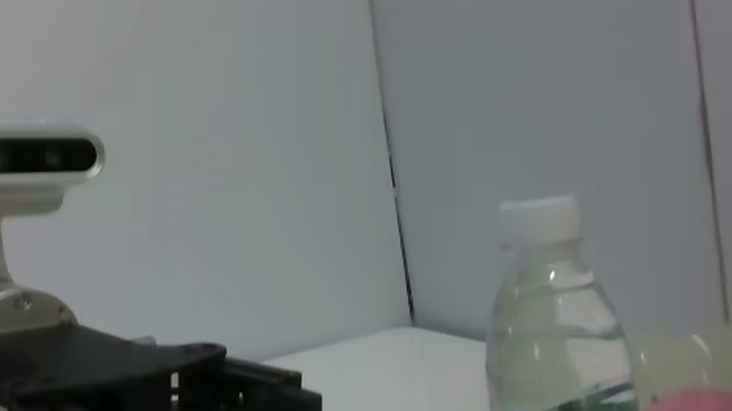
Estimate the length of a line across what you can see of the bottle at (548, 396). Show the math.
Real span ≈ 5.9 cm
Endpoints: (490, 403), (636, 386)
Span in the image = √((636 − 490)² + (403 − 386)²) = 147 px
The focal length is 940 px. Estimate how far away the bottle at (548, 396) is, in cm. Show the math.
Depth = focal length × real span / span in the image = 940 × 5.9 / 147 = 37.7 cm
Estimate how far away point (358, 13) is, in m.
0.97
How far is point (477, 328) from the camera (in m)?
0.90
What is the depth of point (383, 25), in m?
0.96
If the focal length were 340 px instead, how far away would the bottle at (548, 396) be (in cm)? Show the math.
Depth = focal length × real span / span in the image = 340 × 5.9 / 147 = 13.6 cm
